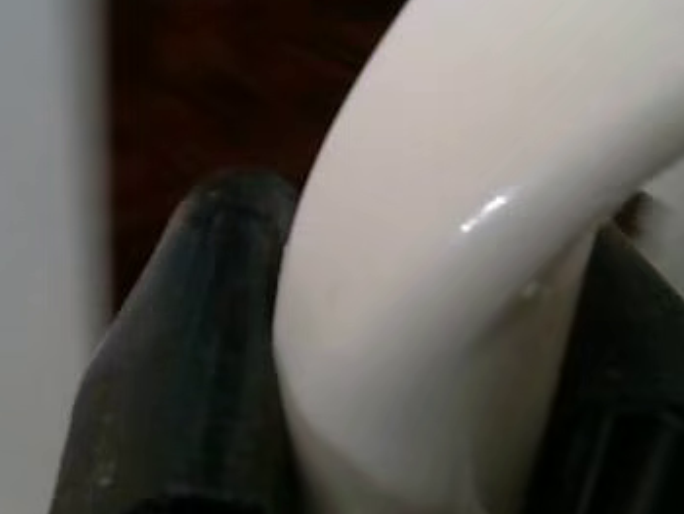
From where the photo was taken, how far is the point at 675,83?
0.06 m

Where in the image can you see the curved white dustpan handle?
(532,81)

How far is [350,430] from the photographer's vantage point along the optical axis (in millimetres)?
58

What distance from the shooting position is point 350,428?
2.27 inches

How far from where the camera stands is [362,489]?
2.37 inches

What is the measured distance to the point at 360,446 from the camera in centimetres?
5.8
